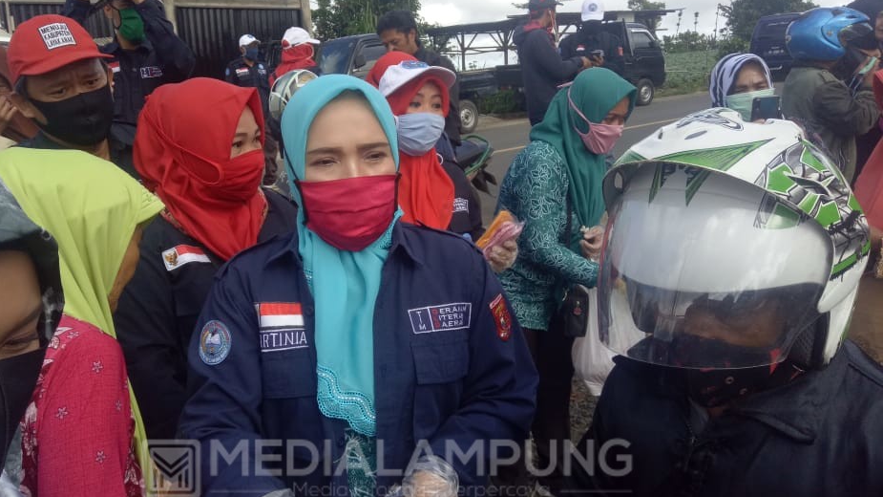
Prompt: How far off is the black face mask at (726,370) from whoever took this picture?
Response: About 1.028 metres.

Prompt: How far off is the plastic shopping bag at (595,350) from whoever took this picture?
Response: About 1.926 metres.

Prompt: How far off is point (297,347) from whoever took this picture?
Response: About 1.161 metres.

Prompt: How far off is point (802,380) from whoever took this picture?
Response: About 0.976 metres.

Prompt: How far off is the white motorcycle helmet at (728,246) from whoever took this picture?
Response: About 0.959 metres.

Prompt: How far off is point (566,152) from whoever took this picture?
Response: About 1.920 metres.

